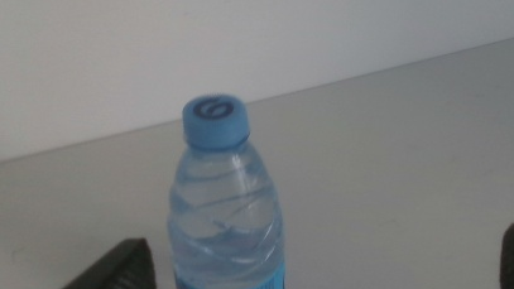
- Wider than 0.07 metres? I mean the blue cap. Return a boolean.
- false
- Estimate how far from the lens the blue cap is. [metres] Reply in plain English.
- The distance from the camera to the blue cap is 0.280 metres.
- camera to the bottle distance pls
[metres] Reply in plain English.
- The scene depth at the bottle is 0.295 metres.
